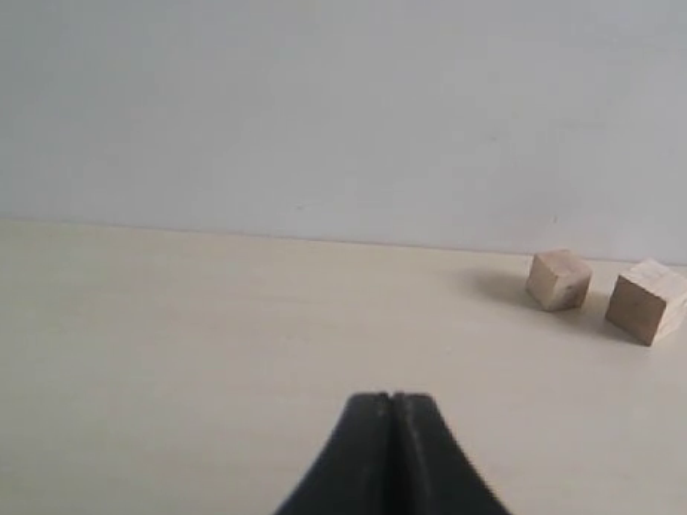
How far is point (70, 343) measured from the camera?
1.916 feet

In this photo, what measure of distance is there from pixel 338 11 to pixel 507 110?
0.573ft

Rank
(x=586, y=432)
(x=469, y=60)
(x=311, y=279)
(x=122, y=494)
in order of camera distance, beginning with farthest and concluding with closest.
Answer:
1. (x=311, y=279)
2. (x=469, y=60)
3. (x=586, y=432)
4. (x=122, y=494)

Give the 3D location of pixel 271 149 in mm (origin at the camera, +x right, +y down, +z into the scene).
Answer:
(-66, -99, 679)

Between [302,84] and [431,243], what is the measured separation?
0.684 feet

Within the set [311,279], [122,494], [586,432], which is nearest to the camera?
[122,494]

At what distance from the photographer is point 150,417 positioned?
0.525 meters

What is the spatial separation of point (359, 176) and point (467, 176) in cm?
10.4

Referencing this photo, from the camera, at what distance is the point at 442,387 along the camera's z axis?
56.8 cm

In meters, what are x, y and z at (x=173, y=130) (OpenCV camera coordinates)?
(-0.152, -0.114, 0.669)

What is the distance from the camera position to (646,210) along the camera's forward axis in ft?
2.336

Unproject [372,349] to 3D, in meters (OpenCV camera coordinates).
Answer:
(0.024, 0.075, 0.600)

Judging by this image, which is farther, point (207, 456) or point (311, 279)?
point (311, 279)

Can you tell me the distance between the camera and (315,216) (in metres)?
0.720

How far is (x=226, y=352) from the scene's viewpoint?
587 millimetres

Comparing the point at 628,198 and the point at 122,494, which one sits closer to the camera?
the point at 122,494

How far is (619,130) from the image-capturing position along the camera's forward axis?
2.170ft

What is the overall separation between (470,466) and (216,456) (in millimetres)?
433

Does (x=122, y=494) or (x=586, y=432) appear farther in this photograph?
(x=586, y=432)

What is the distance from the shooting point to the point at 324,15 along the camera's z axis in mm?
607

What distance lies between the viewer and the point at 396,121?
661 millimetres

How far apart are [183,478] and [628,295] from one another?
400 millimetres

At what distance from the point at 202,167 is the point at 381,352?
0.246m
